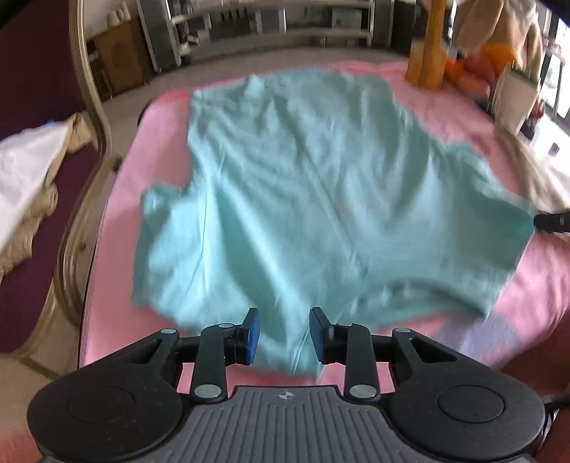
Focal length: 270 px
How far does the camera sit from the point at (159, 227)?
Close to 20 cm.
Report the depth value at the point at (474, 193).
Around 26 cm.
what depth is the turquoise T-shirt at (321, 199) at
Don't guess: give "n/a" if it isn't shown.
I'd estimate 26 cm.
